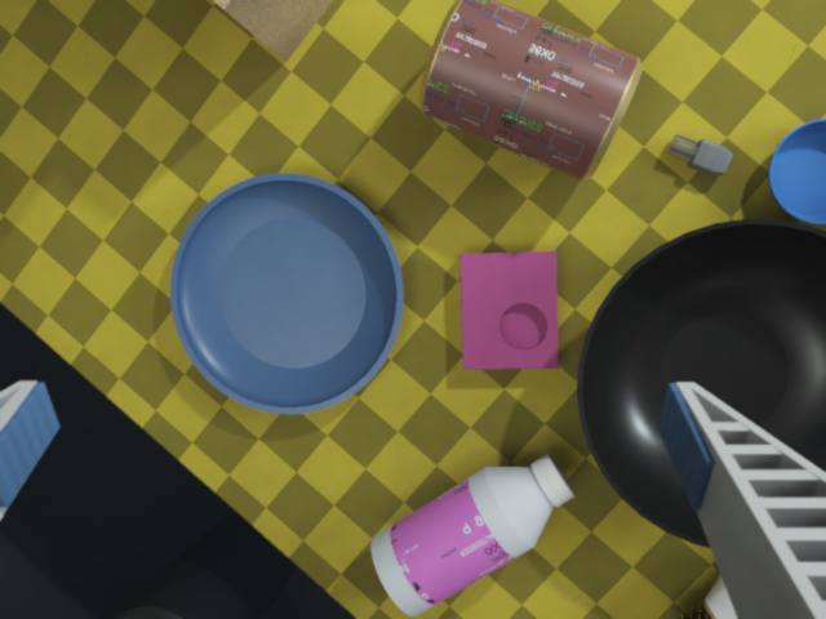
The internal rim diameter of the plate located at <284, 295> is 150 millimetres.
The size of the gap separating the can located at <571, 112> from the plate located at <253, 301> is 67 millimetres.
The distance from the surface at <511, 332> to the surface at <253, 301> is 176 millimetres.
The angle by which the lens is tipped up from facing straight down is 9 degrees.
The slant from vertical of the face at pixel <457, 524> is 59 degrees.
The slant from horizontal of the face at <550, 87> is 4 degrees.
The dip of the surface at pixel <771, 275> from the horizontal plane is 39 degrees.
